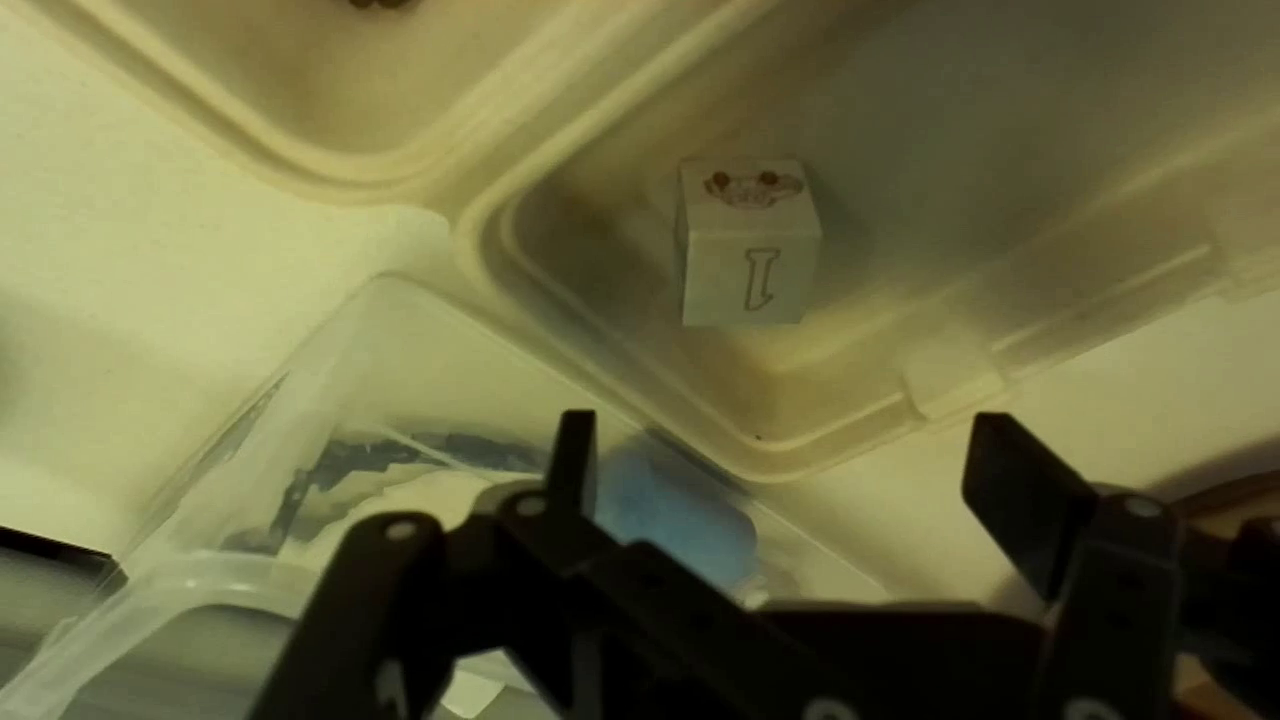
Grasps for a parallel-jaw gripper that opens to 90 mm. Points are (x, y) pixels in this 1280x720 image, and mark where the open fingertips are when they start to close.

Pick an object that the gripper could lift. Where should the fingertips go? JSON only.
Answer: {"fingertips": [[634, 224], [838, 220]]}

